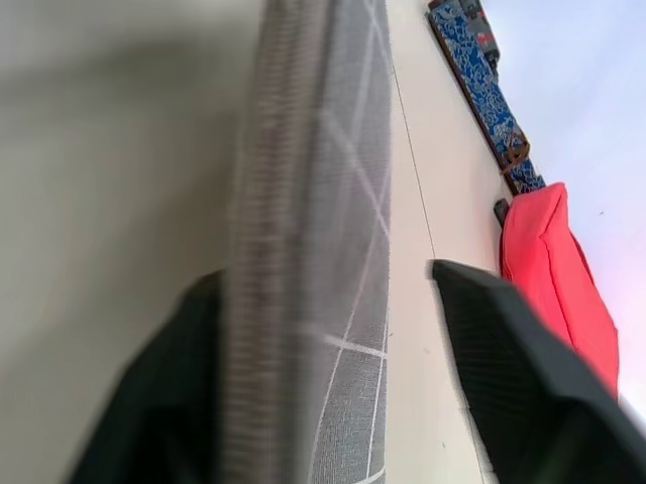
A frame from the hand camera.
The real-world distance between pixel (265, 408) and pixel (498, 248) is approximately thirty-eight centimetres.
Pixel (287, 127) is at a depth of seven centimetres.
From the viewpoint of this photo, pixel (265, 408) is seven centimetres away.
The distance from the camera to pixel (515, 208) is forty-one centimetres.
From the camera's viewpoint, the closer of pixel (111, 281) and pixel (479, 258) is pixel (111, 281).
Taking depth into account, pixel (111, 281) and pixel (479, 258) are thirty centimetres apart.
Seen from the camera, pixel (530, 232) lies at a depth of thirty-six centimetres.
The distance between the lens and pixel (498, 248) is thirty-nine centimetres.
